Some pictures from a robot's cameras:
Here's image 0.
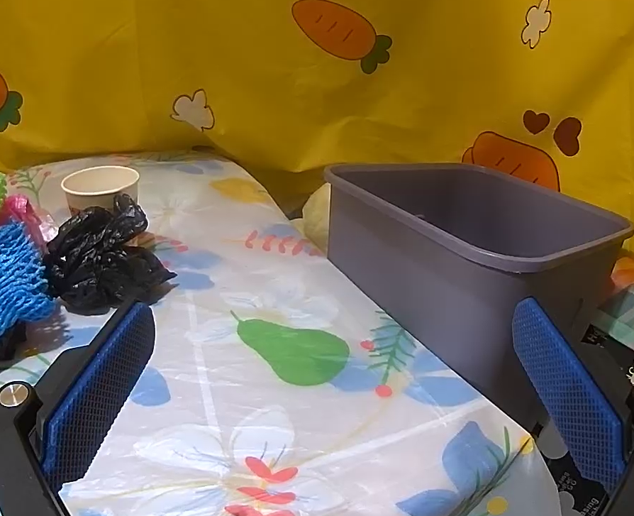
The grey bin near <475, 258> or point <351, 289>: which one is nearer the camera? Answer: Of the grey bin near <475, 258> and point <351, 289>, the shallower in depth is the grey bin near <475, 258>.
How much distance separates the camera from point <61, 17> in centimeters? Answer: The estimated depth of point <61, 17> from the camera is 41.4 cm.
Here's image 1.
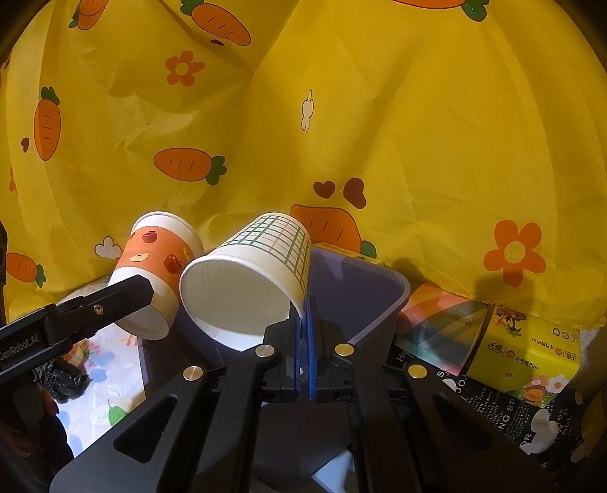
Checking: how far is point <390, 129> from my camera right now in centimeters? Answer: From the lens, point <390, 129> is about 25.3 cm away.
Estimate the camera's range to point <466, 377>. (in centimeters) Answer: The range from the camera to point <466, 377> is 20.6 cm.
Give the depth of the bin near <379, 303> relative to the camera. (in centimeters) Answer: The camera is separated from the bin near <379, 303> by 23.2 cm.
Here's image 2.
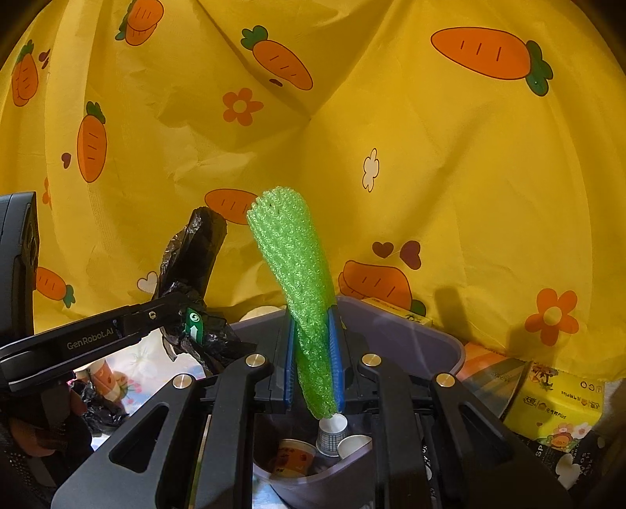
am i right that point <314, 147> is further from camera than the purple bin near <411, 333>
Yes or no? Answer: yes
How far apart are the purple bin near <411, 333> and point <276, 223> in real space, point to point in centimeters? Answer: From the purple bin near <411, 333> to point <276, 223> it is 22.6 cm.
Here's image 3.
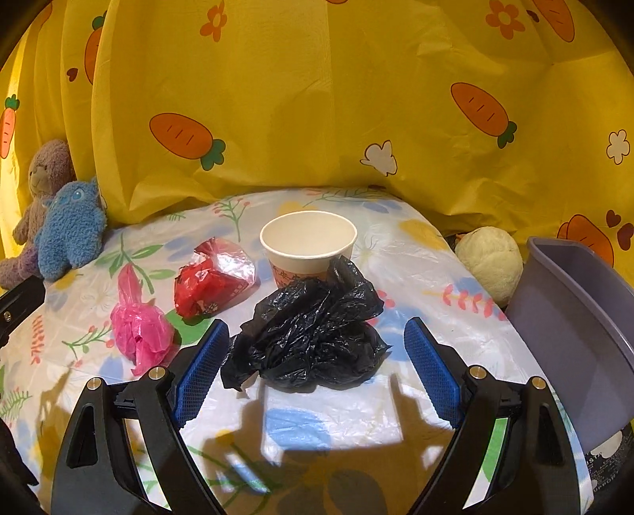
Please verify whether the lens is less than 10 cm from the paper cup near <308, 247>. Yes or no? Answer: no
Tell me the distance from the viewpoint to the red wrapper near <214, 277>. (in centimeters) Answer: The camera sees the red wrapper near <214, 277> at a depth of 21.0 cm.
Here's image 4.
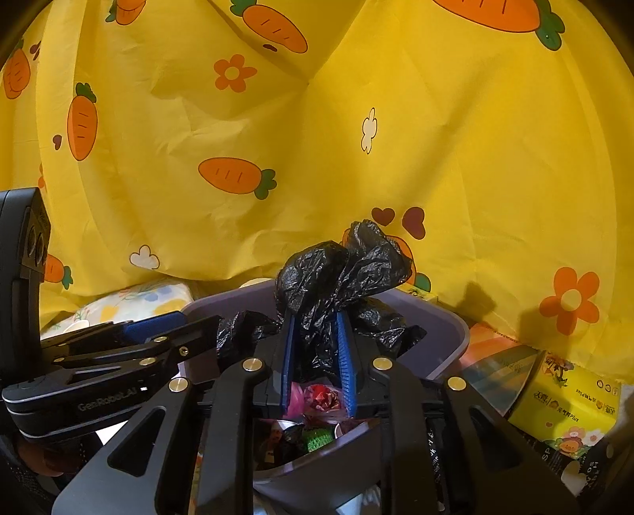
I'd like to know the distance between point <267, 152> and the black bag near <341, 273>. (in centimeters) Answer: Measured point to point, point <267, 152> and the black bag near <341, 273> are 43.0 cm apart.
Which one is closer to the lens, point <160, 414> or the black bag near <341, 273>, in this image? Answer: Comparing point <160, 414> with the black bag near <341, 273>, the nearer to the camera is point <160, 414>.
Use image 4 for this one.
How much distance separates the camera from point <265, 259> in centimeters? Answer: From the lens, point <265, 259> is about 54.3 cm away.
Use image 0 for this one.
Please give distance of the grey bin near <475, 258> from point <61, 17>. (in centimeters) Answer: The direct distance between the grey bin near <475, 258> and point <61, 17> works out to 53.0 cm.
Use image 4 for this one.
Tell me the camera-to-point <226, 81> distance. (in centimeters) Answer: The depth of point <226, 81> is 35.7 cm.
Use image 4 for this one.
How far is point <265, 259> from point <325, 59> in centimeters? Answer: Straight-line distance, point <265, 259> to point <325, 59>: 43.8 cm.
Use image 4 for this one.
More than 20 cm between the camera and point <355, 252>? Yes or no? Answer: no
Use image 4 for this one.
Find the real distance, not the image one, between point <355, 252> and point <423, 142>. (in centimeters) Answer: As the crow flies, point <355, 252> to point <423, 142> is 22.9 cm.
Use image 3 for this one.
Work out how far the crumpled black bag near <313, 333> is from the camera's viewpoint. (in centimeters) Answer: The crumpled black bag near <313, 333> has a depth from the camera of 13.9 cm.
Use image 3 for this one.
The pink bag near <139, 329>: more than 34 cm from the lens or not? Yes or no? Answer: no
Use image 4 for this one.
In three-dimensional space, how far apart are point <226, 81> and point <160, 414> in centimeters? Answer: From point <226, 81> to point <160, 414> it is 51.2 cm.
